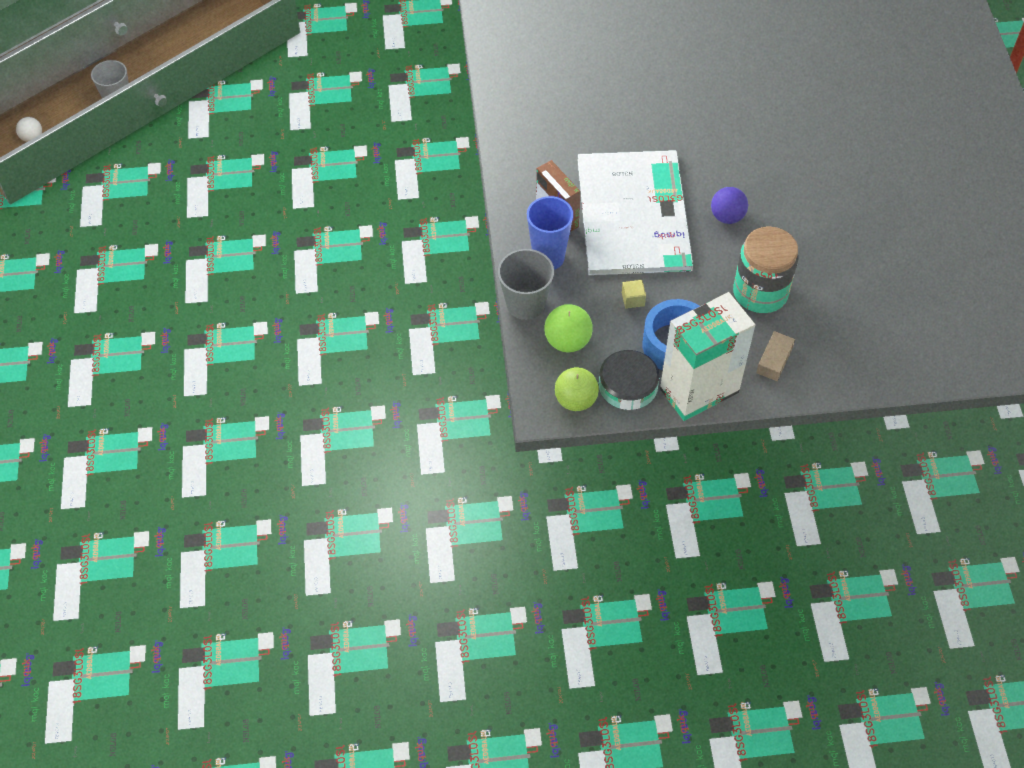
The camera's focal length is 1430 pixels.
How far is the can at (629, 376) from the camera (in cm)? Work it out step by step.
Real span ≈ 8.8 cm
Edge pixels: (629, 350), (629, 409)
Span in the image = 409 - 350 = 59 px
Distance = focal length · real span / span in the image = 1430 · 8.8 / 59 = 213.3 cm
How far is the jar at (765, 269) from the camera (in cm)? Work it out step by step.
Real span ≈ 12.8 cm
Edge pixels: (755, 311), (776, 228)
Span in the image = √((776 - 755)² + (311 - 228)²) = 86 px
Distance = focal length · real span / span in the image = 1430 · 12.8 / 86 = 212.8 cm
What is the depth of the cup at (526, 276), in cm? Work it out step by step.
Real span ≈ 10.3 cm
Edge pixels: (526, 249), (526, 319)
Span in the image = 319 - 249 = 70 px
Distance = focal length · real span / span in the image = 1430 · 10.3 / 70 = 210.4 cm
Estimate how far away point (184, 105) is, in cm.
338.3
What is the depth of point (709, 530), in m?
2.781
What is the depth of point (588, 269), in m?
2.175
